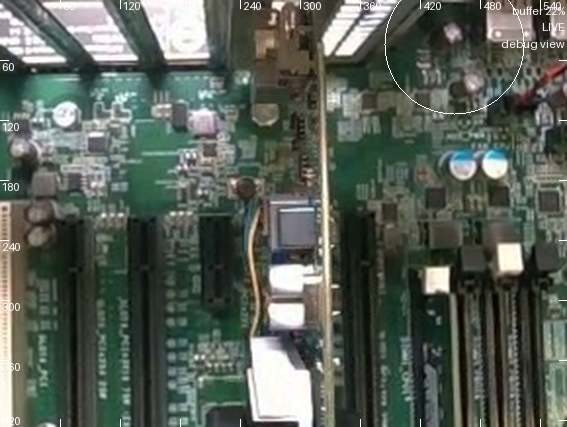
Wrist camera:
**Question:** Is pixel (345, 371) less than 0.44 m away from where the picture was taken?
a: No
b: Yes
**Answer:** b: Yes

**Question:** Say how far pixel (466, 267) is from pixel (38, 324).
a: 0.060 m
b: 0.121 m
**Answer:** b: 0.121 m

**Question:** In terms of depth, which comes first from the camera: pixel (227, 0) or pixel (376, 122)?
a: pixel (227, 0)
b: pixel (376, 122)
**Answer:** a: pixel (227, 0)

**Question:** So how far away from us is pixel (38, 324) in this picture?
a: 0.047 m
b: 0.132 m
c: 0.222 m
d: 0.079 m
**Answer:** c: 0.222 m

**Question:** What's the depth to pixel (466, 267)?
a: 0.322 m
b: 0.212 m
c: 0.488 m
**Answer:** b: 0.212 m

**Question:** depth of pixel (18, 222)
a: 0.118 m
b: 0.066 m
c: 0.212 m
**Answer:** c: 0.212 m

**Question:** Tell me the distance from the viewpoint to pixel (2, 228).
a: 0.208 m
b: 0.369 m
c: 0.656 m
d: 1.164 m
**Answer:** a: 0.208 m

